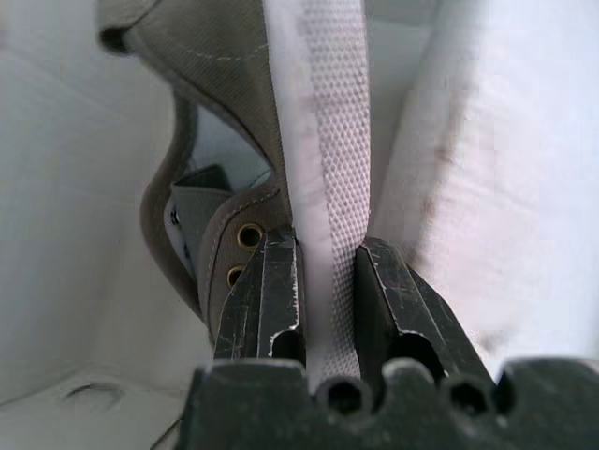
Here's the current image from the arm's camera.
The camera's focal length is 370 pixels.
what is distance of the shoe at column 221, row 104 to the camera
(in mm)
It's roughly 101 millimeters from the lens.

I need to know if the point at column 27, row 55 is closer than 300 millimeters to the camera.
Yep

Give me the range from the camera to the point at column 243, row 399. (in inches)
I'd estimate 2.1 inches.

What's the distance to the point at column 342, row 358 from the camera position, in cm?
Estimated at 9.3 centimeters.

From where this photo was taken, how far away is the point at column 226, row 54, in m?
0.096 meters or so.

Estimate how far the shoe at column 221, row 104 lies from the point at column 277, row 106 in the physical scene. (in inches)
They're about 1.0 inches apart.

